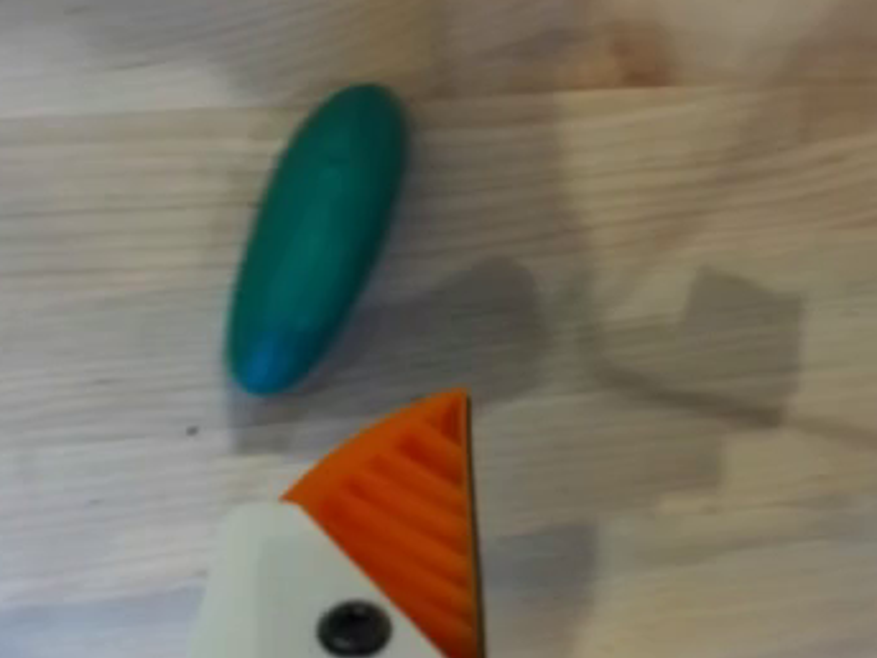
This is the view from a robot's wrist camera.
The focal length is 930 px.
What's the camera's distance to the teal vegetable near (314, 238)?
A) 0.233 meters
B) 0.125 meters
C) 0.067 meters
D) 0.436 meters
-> A)
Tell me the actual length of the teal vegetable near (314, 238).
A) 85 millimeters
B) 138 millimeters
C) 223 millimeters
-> A)
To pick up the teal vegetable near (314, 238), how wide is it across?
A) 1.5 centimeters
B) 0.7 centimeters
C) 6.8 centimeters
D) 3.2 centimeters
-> D)
